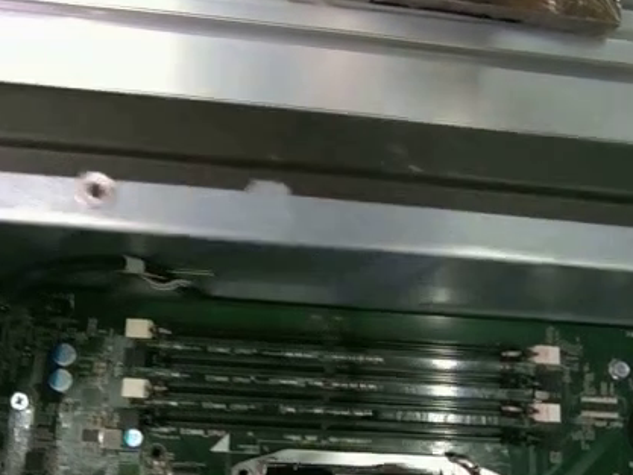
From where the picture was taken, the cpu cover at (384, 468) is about 22.0 centimetres away.
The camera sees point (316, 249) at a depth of 8.4 centimetres.
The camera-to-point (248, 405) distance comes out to 21.8 centimetres.
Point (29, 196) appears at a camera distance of 7.6 centimetres.
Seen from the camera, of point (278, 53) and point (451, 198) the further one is point (278, 53).
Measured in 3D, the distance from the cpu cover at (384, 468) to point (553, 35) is 21.7 centimetres.
